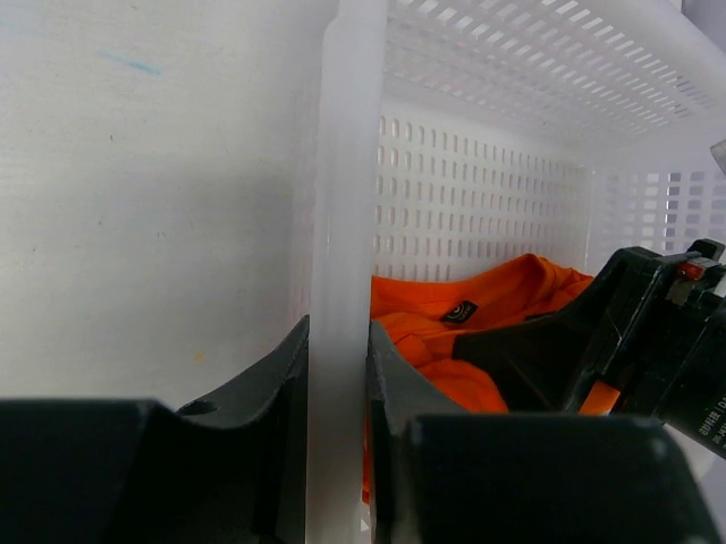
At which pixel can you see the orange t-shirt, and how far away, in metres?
(431, 329), 0.247 metres

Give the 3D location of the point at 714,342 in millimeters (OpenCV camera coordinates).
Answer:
(144, 28, 179)

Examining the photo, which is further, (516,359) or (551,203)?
(551,203)

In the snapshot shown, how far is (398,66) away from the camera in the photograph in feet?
0.76

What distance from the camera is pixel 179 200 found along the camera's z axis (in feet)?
0.60

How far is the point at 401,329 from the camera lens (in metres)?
0.23

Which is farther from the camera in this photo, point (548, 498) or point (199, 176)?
point (199, 176)

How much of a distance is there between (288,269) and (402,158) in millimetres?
90

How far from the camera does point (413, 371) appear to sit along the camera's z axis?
3.85 inches

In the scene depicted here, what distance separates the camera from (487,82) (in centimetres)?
25.5

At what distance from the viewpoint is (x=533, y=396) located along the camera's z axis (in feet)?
0.68

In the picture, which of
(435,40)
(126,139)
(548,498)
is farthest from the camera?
(435,40)

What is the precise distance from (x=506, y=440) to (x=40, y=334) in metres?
0.18

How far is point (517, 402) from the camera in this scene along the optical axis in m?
0.21

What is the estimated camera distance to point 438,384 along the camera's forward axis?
215 mm

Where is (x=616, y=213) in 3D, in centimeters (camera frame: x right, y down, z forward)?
(20.8, -5.0, 35.8)

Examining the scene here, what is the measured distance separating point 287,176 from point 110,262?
8.5cm

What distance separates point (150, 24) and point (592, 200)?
339 millimetres
